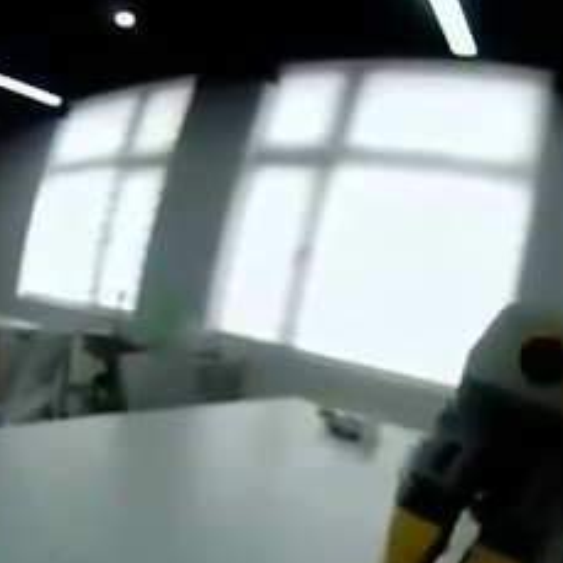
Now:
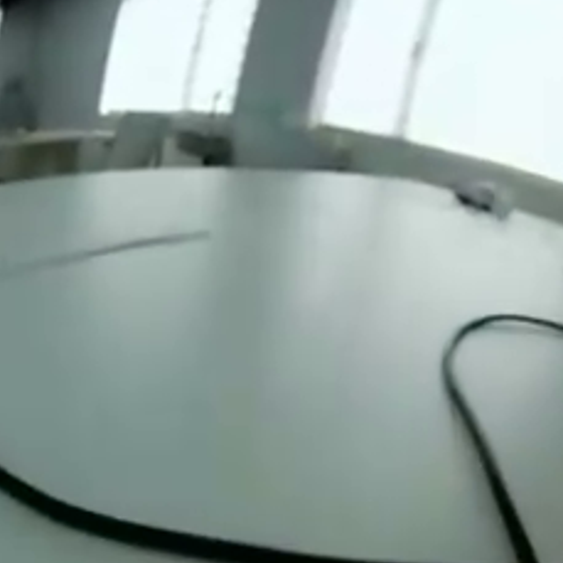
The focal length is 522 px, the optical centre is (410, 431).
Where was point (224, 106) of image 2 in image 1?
[128, 306]
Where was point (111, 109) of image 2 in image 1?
[28, 291]
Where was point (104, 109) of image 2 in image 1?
[21, 291]
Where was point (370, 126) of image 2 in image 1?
[259, 334]
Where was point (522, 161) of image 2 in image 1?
[400, 365]
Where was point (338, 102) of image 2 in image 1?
[230, 310]
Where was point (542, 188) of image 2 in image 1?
[419, 390]
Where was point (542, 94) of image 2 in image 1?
[416, 297]
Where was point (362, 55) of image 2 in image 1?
[252, 260]
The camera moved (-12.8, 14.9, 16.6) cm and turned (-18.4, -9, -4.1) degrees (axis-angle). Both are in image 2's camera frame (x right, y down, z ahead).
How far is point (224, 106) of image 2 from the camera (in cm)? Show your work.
Match in image 1: (128, 306)
Lens distortion: too large to triangulate
Depth by eye ≈ 267.9 cm
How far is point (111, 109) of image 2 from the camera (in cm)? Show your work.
Match in image 1: (28, 291)
Lens distortion: too large to triangulate
Depth by eye ≈ 305.3 cm
